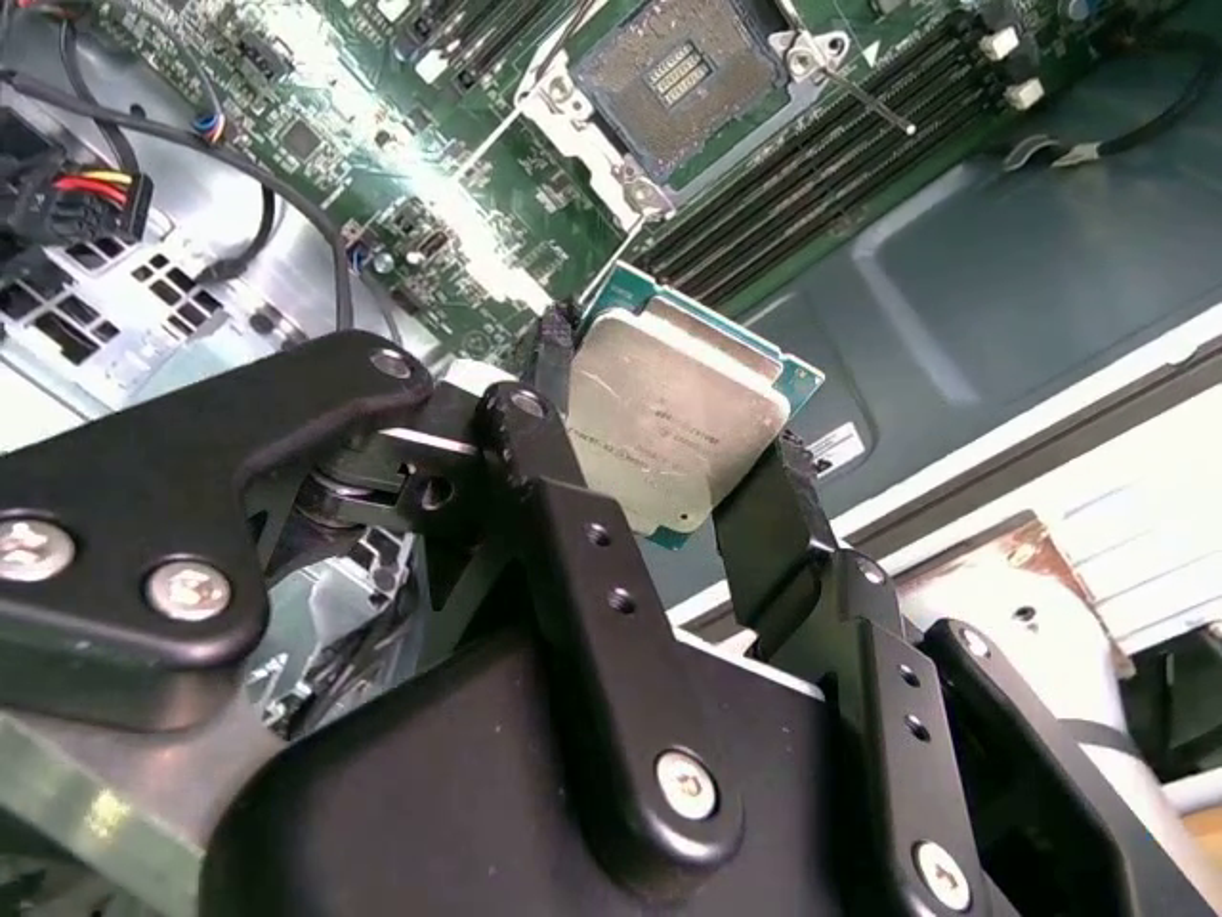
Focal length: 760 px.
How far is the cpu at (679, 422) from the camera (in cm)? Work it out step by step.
Physical size ≈ 4.2 cm
Endpoints: (572, 360), (751, 465)
Size in pixels = √((751 - 572)² + (465 - 360)²) = 208 px
Depth = focal length × physical size / size in pixels = 760 × 4.2 / 208 = 15.3 cm
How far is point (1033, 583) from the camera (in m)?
0.414
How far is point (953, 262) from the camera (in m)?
0.252
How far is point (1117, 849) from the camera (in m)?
0.084
